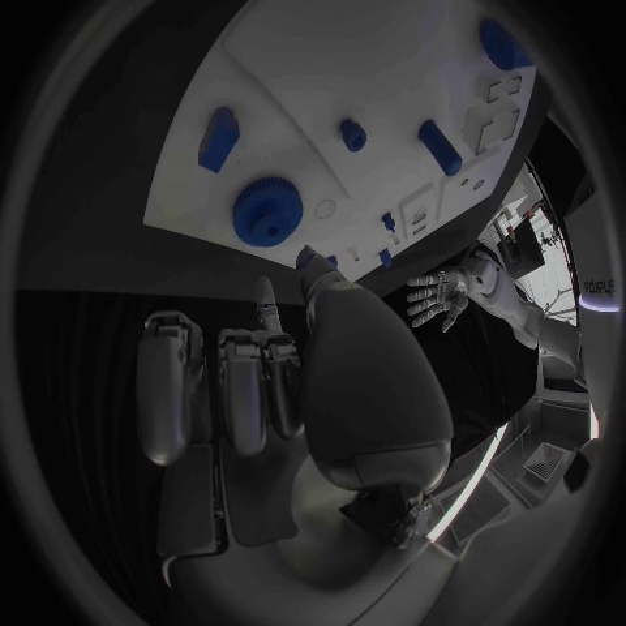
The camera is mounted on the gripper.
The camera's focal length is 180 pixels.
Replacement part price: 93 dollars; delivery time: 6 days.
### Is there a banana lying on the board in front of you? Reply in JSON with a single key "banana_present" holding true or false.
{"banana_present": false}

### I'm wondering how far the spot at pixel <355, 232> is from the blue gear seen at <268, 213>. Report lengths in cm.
About 14.1 cm.

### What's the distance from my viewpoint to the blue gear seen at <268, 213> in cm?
About 12.2 cm.

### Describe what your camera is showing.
A dim fisheye view shows a robotic hand in front of a pale board holding blue parts, including a large toothed gear, with another robotic hand off to the right.

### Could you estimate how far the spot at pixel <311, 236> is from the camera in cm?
About 20.0 cm.

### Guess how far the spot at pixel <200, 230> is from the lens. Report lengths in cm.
About 12.9 cm.

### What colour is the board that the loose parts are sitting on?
White or light grey

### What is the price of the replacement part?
93 dollars

